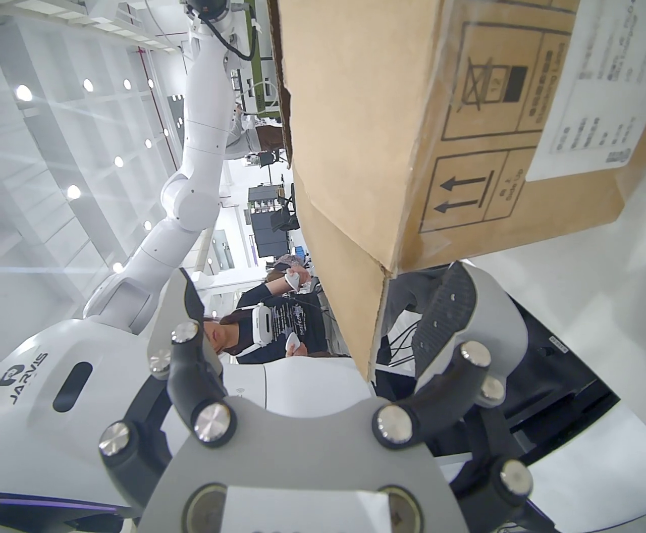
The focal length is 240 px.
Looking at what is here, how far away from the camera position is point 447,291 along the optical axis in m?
0.09

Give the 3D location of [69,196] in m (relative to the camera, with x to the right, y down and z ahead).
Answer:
(-4.092, -1.036, 3.797)

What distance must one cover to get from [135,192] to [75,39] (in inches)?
114.46

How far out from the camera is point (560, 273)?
177 mm

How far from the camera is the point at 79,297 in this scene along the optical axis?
3983 mm

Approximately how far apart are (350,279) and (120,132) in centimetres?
668.4

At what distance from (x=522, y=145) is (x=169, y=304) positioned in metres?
0.15

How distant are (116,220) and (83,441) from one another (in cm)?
579.8

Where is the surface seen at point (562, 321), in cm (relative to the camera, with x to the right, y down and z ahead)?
(20.5, 5.2, 18.1)

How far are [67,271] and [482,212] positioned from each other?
5612 mm

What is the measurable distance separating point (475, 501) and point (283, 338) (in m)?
1.00

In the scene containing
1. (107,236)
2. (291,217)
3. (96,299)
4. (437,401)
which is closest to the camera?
(437,401)

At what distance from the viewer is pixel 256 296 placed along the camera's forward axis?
1.09m

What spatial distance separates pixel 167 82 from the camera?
5676mm

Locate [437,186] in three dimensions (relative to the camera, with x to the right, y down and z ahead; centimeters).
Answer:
(4.6, -2.7, 8.9)

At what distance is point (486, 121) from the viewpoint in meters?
0.07

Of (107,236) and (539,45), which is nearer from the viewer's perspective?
(539,45)

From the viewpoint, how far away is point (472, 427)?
68 millimetres

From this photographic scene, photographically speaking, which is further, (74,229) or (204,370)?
(74,229)

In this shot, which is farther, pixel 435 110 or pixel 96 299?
pixel 96 299

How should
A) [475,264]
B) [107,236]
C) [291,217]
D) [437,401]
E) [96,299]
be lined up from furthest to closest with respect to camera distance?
[107,236], [291,217], [96,299], [475,264], [437,401]

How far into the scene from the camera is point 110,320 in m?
0.45

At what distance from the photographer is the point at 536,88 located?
70 mm
